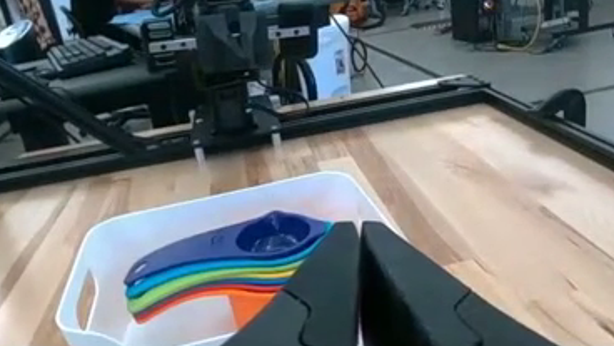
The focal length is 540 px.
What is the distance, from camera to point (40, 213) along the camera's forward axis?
0.64m

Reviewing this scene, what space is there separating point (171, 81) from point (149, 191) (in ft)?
1.51

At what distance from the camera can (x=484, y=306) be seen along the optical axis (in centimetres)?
7.1

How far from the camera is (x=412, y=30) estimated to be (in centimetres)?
558.1

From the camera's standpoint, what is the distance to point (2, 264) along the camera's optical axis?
53.2cm

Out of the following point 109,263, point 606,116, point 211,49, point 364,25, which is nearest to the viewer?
point 109,263

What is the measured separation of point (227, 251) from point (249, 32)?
0.31 metres

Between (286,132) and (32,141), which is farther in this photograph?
(32,141)

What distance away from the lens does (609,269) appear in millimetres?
390

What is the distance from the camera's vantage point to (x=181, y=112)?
43.21 inches

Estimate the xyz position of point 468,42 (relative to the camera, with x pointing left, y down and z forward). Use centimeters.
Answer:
(-155.0, -125.3, 515.4)

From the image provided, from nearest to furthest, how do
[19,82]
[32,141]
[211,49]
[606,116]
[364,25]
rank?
[211,49]
[19,82]
[32,141]
[606,116]
[364,25]

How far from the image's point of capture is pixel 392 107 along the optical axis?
78.0cm

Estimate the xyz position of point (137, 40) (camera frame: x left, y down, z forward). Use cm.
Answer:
(35.7, -27.8, 112.9)

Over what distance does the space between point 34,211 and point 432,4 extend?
5.26 metres

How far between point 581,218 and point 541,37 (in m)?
4.84

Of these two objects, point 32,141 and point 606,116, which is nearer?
point 32,141

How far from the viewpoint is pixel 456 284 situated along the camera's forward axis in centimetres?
7.7

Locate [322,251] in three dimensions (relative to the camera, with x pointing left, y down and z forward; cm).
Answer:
(-0.3, 1.3, 9.1)

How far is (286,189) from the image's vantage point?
16.65 inches

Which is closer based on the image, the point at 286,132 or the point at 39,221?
the point at 39,221

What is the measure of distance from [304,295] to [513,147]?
0.60 meters

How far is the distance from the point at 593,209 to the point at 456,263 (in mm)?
144
